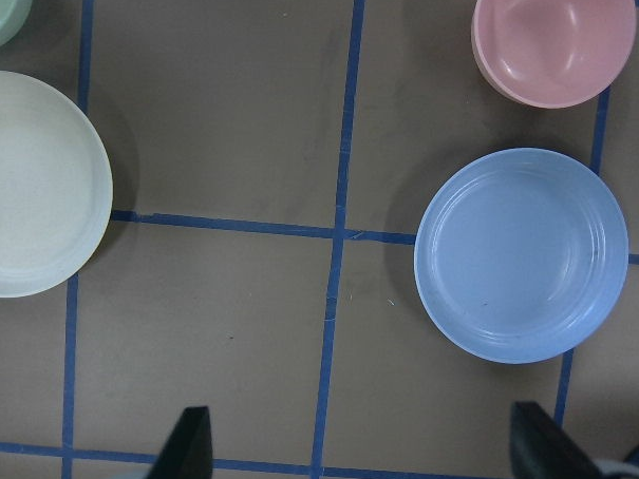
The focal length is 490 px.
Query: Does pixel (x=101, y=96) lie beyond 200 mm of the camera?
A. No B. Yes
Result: B. Yes
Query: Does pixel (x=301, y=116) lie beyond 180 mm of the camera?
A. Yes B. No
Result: A. Yes
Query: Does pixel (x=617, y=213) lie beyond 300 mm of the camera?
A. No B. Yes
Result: B. Yes
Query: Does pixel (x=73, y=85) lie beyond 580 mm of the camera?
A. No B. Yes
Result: A. No
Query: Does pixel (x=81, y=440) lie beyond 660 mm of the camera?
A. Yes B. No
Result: B. No
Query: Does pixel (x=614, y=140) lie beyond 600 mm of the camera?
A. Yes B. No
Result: B. No
